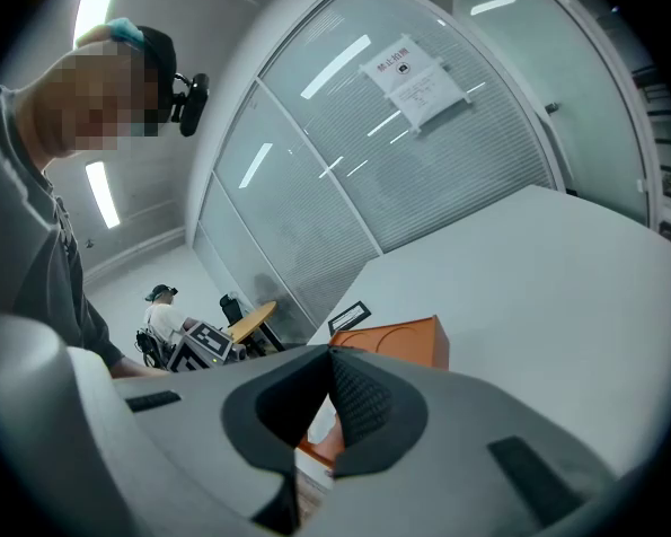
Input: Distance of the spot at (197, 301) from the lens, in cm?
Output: It's roughly 270.7 centimetres from the lens.
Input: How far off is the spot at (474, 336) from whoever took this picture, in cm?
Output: The spot at (474, 336) sits about 25.4 centimetres away.
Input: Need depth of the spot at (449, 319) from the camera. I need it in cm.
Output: Estimated at 32.9 centimetres.
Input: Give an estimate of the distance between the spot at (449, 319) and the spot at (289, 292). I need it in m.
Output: Best guess: 1.659 metres.
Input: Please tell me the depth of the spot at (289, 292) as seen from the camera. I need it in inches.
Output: Maybe 70.9 inches.
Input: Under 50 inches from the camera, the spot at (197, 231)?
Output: No
